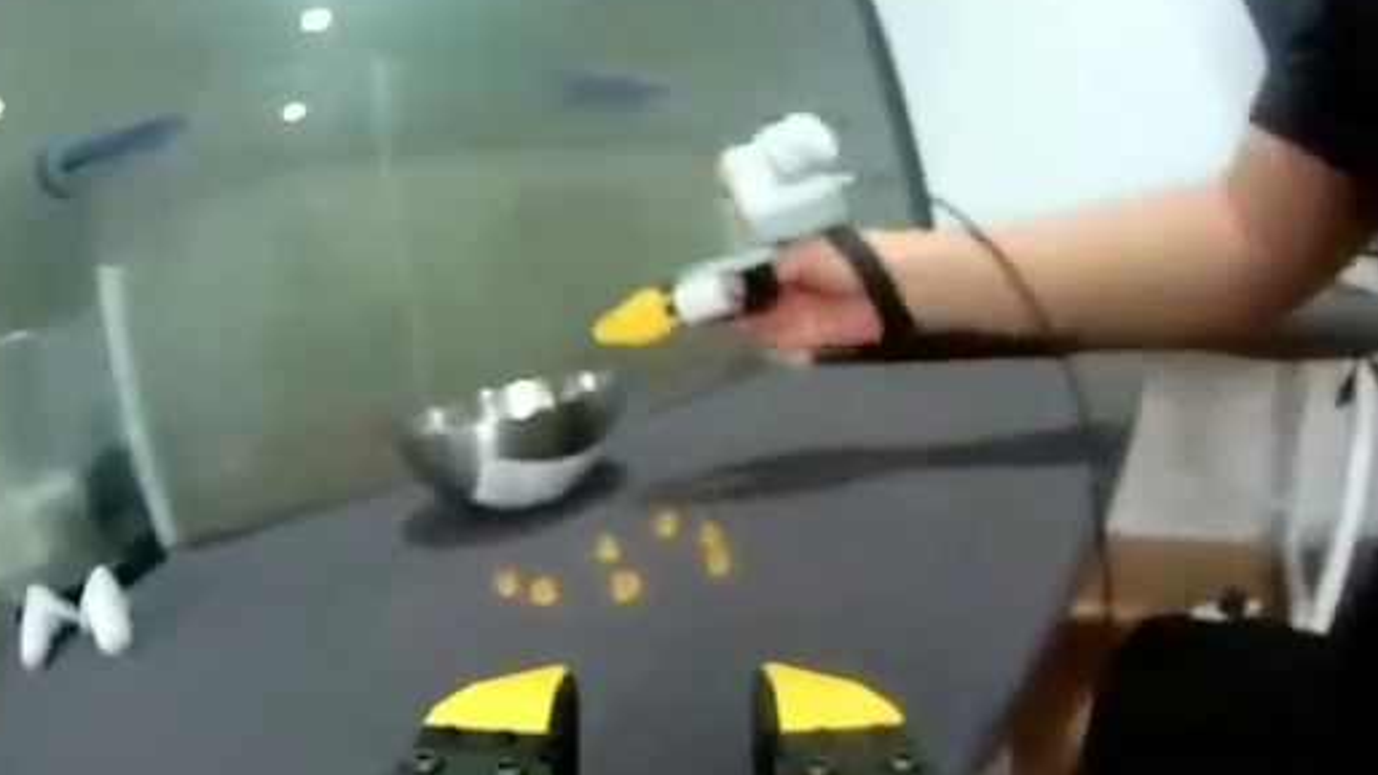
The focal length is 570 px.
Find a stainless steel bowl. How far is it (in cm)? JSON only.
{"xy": [516, 446], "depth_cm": 40.1}
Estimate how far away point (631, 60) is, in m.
0.906
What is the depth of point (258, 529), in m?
0.541
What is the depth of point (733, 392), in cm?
78.3
